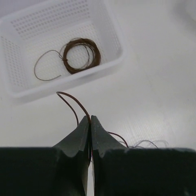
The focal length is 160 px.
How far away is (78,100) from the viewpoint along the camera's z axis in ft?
1.664

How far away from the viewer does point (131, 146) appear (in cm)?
46.4

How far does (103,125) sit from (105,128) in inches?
0.41

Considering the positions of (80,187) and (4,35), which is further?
(4,35)

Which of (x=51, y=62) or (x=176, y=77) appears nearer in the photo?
(x=176, y=77)

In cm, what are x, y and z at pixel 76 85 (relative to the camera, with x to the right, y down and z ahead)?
(-7.0, -4.0, 51.9)

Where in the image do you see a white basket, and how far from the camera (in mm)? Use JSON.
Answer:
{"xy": [62, 87], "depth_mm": 520}

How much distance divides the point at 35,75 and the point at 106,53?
24.8cm

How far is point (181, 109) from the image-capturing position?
48.1cm

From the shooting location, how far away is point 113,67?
0.526 m

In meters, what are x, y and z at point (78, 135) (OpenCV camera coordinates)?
(-0.012, 0.022, 0.095)

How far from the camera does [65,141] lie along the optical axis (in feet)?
0.279

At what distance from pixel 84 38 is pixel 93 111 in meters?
0.248

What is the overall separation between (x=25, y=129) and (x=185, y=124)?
1.587ft

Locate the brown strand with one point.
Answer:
(77,101)

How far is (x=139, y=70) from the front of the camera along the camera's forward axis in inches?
20.39

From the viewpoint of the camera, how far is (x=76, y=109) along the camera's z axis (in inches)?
19.68

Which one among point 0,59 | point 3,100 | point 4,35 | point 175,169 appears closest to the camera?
point 175,169

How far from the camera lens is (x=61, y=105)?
0.507m
